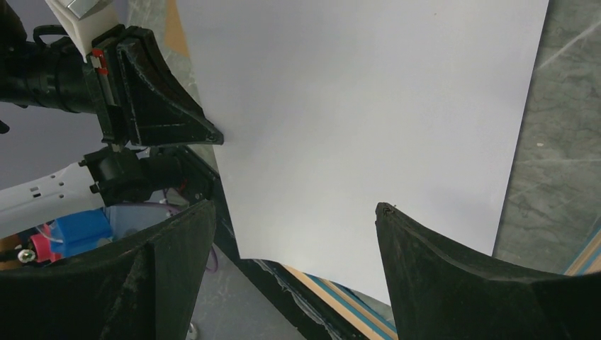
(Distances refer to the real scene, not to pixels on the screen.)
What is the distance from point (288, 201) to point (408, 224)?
298 mm

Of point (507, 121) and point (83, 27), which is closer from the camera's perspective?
point (83, 27)

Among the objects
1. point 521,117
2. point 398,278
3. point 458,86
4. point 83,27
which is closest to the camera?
point 398,278

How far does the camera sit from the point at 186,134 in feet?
1.009

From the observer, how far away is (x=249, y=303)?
0.522 metres

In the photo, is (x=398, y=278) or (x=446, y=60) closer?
(x=398, y=278)

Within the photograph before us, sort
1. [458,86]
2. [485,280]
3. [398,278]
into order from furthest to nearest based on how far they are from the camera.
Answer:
1. [458,86]
2. [398,278]
3. [485,280]

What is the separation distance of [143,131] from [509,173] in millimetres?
332

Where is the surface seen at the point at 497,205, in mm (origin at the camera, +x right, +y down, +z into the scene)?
(169, 32, 269)

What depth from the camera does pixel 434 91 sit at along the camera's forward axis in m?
0.285

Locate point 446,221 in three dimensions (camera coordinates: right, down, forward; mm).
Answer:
(137, 51, 299)

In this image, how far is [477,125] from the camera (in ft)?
0.879

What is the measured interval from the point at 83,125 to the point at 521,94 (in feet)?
2.709

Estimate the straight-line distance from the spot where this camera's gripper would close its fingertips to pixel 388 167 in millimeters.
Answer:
201

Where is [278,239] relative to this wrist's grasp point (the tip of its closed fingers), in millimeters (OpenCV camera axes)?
(-32, 79, 276)

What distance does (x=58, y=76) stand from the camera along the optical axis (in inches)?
10.18

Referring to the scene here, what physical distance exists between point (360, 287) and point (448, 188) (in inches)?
6.60

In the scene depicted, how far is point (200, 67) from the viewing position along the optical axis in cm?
30.0

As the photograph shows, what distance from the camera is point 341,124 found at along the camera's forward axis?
0.348 m

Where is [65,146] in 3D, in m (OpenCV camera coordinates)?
(-0.548, -0.051, 0.693)

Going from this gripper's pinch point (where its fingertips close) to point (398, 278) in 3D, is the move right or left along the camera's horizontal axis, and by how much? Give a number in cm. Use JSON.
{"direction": "right", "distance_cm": 3.9}

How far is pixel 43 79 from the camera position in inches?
10.18

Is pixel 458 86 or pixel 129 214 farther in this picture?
pixel 129 214

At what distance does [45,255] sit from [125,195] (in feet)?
3.200

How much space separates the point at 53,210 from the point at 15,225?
0.042 metres

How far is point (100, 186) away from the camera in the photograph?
445 millimetres

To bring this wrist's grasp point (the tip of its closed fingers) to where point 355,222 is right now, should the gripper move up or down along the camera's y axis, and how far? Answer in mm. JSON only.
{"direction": "down", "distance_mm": 45}
